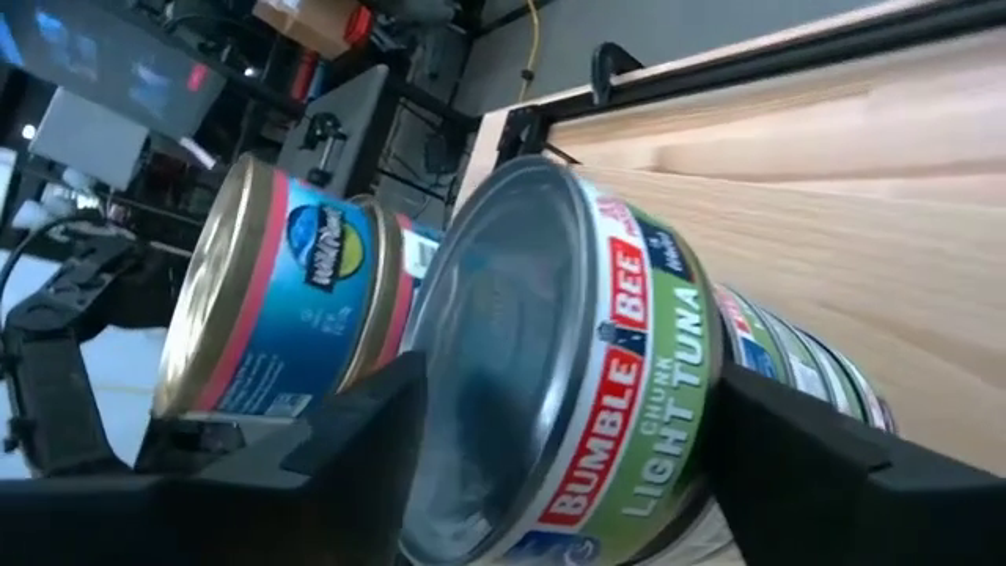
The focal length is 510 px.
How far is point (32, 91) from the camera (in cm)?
271.0
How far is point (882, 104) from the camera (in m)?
0.354
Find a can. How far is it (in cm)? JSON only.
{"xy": [280, 316], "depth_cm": 14.0}
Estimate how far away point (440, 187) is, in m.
2.770
